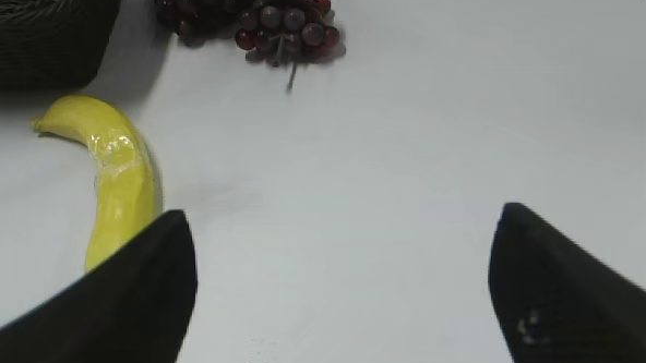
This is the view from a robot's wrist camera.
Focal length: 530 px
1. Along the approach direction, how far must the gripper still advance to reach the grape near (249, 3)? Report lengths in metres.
I'd say 0.362 metres.
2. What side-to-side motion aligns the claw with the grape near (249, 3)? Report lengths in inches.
It's 2.9 inches left.
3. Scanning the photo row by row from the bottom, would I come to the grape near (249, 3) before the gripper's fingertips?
No.
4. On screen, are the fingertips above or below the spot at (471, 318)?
In the photo, the fingertips are above the spot at (471, 318).
